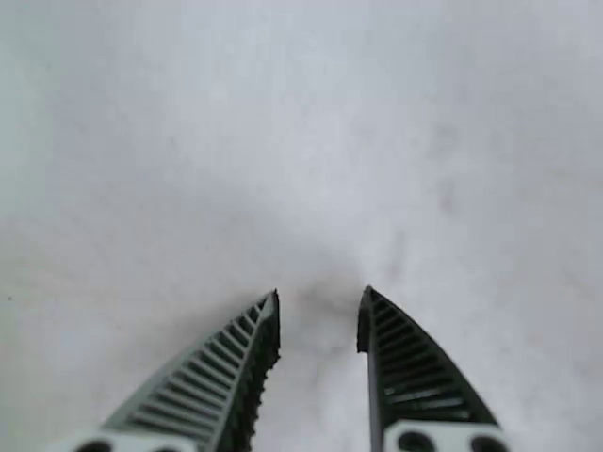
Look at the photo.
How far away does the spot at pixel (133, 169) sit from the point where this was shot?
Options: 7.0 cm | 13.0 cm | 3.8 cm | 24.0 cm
13.0 cm
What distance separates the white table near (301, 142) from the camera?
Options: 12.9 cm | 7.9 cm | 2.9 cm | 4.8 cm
12.9 cm
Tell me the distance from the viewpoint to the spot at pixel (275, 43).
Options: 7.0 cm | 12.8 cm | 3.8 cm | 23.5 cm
12.8 cm
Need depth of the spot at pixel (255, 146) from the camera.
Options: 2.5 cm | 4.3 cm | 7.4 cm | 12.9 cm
12.9 cm
